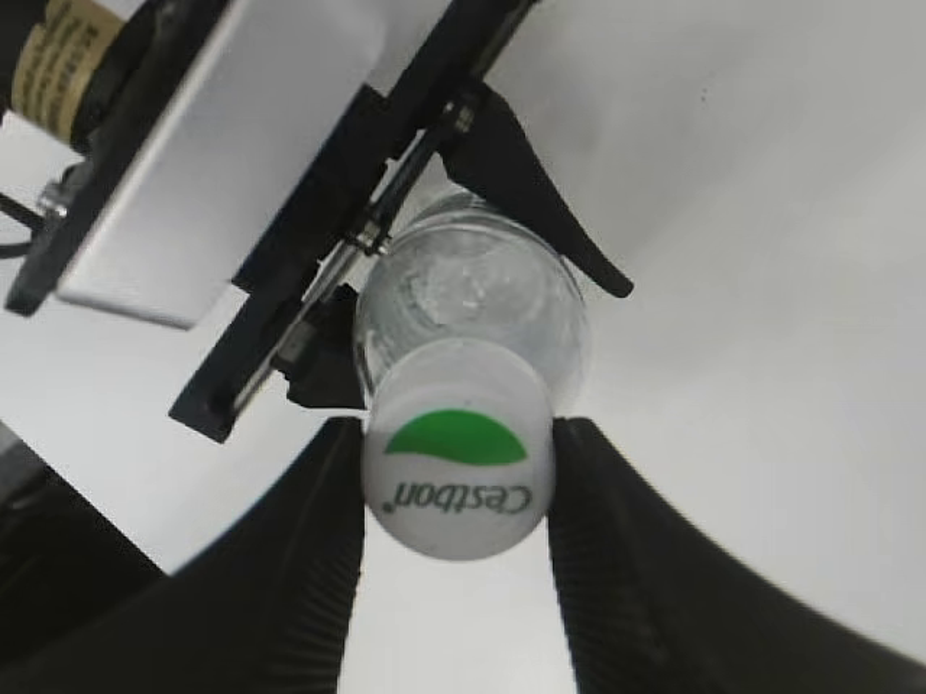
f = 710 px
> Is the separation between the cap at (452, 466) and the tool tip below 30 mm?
yes
